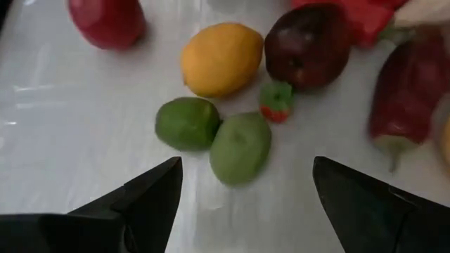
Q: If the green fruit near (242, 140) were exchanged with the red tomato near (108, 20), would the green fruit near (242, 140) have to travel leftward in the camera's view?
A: Yes
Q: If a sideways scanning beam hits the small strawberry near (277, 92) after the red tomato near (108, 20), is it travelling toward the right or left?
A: Right
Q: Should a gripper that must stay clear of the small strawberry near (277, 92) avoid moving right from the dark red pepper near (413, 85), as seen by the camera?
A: No
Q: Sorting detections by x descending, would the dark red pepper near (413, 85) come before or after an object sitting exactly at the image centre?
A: Before
